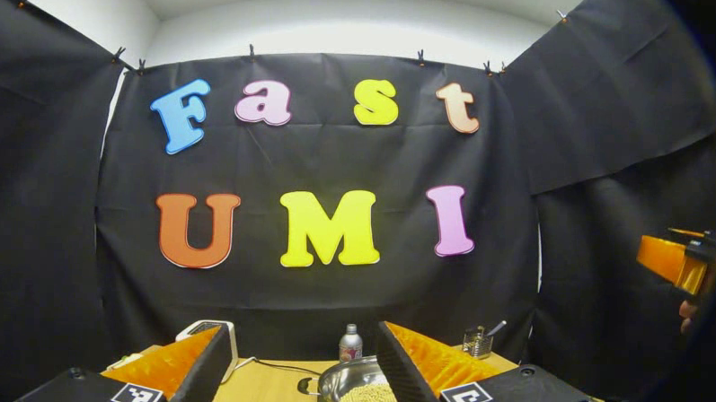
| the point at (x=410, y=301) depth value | 94.2 cm. |
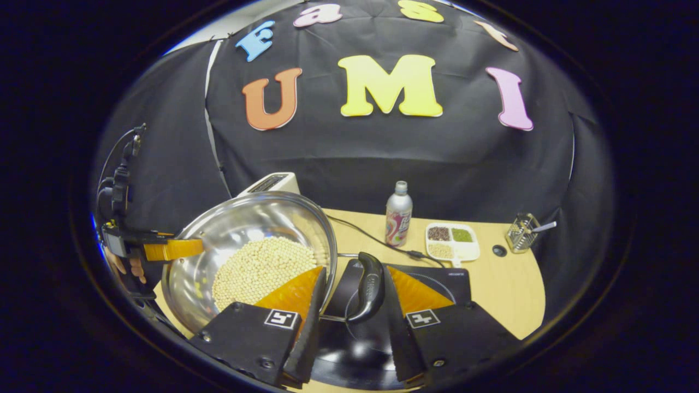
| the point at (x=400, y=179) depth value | 63.7 cm. |
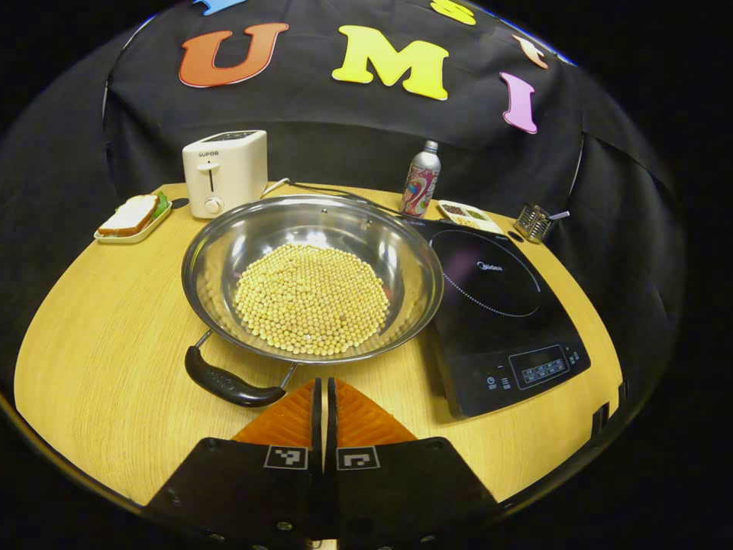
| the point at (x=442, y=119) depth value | 56.5 cm. |
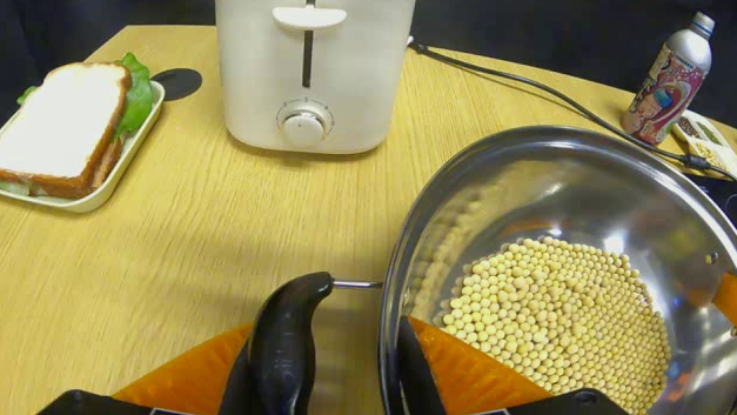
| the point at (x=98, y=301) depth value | 15.8 cm. |
